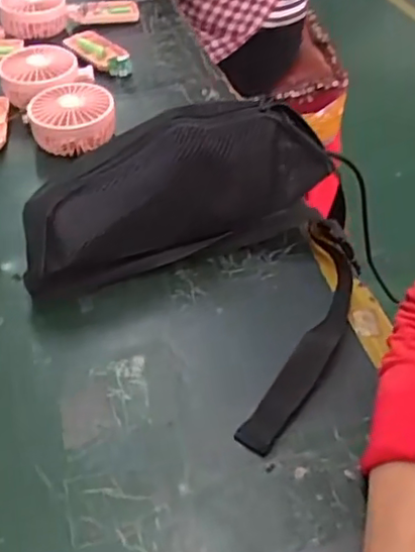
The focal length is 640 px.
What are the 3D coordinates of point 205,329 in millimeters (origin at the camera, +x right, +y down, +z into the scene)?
(-2, 41, 500)

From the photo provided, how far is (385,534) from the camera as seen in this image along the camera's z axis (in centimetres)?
34.5

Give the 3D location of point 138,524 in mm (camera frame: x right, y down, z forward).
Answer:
(-42, 152, 391)

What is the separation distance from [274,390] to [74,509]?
153 mm

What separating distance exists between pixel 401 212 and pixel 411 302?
1.318m

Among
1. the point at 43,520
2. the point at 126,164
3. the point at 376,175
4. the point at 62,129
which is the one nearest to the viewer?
the point at 43,520

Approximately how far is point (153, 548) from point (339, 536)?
0.110 m

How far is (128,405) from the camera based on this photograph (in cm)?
44.9

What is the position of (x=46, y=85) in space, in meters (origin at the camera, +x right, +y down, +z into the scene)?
(-0.172, -0.205, 0.676)

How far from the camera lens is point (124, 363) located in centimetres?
47.5

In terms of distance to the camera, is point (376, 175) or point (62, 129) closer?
point (62, 129)

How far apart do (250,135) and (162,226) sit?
105mm

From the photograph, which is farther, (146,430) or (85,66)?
(85,66)

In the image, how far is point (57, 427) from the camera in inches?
17.11

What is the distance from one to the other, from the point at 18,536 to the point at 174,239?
254 mm

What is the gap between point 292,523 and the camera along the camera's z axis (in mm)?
391

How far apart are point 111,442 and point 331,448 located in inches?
5.75

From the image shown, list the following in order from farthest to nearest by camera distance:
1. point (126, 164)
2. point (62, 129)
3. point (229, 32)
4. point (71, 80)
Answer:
point (229, 32), point (71, 80), point (62, 129), point (126, 164)

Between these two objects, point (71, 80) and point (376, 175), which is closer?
point (71, 80)

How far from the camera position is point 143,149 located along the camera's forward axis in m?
0.511

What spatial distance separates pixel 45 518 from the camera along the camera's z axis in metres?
0.392

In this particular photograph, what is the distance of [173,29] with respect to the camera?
2.781 ft

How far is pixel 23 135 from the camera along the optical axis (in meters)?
0.667
